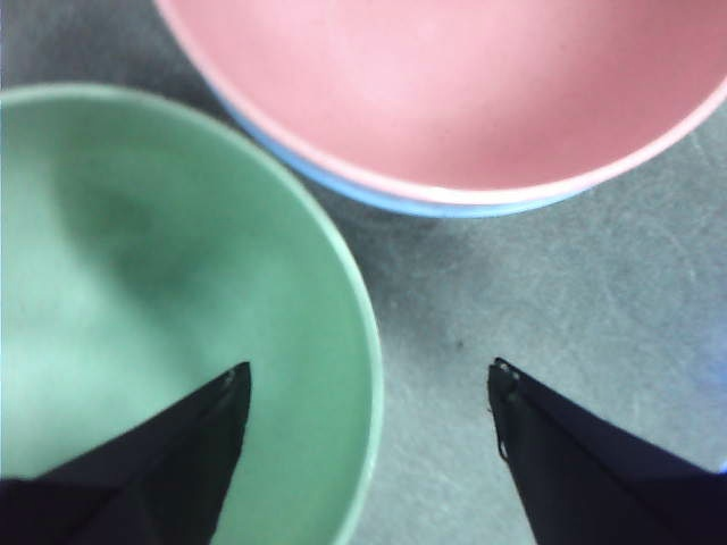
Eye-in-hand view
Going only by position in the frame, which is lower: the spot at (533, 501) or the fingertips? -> the spot at (533, 501)
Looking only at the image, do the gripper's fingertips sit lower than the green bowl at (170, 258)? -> yes
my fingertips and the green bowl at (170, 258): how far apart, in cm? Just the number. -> 9.7
